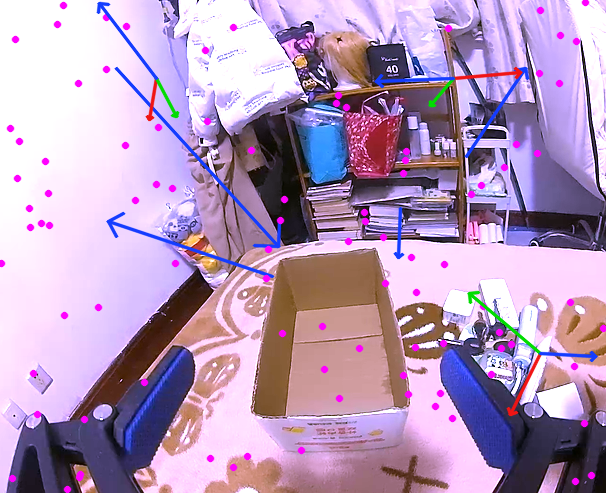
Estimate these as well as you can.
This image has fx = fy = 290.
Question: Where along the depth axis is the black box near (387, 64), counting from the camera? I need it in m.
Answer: 0.898

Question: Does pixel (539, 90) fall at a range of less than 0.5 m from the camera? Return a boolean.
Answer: False

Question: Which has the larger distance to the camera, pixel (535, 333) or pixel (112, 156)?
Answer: pixel (112, 156)

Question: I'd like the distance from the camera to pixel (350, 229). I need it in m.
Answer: 1.287

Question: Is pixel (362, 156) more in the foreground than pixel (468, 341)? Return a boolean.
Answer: False

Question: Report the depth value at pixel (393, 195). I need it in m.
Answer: 1.182

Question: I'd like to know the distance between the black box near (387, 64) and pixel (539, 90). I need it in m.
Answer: 0.625

